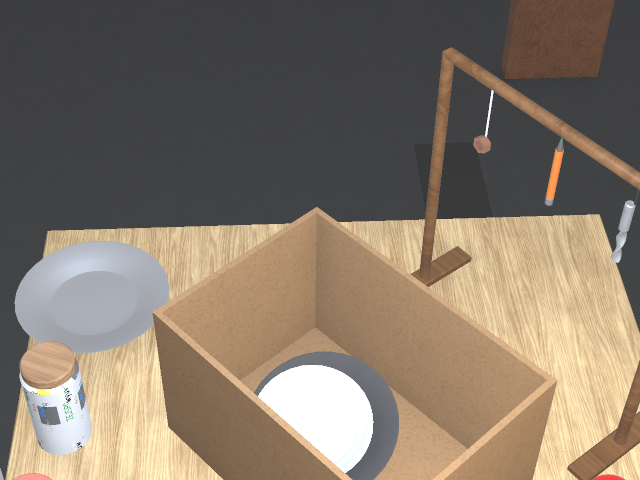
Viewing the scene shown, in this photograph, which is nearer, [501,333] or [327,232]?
[327,232]

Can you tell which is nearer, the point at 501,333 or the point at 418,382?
the point at 418,382

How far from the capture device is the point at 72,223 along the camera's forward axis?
304.3cm

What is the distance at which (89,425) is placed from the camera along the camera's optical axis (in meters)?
1.420

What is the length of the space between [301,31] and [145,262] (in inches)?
86.48

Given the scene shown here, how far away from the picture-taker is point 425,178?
2.768m

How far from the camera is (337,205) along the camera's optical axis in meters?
3.106

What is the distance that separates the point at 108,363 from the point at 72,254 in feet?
0.674

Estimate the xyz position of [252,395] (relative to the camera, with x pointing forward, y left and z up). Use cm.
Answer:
(121.1, 7.2, -16.7)

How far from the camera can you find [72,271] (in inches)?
64.33

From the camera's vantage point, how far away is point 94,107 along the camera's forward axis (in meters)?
3.404

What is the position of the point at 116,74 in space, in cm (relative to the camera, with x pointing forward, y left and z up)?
(352.4, 63.4, 51.6)

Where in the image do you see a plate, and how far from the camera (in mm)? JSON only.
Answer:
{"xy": [91, 296], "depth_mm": 1603}

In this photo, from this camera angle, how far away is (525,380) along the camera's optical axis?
1261 millimetres

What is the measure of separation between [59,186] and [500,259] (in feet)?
5.869

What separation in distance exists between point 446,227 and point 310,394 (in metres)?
0.421

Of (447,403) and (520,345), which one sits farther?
(520,345)

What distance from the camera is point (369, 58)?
3.600m
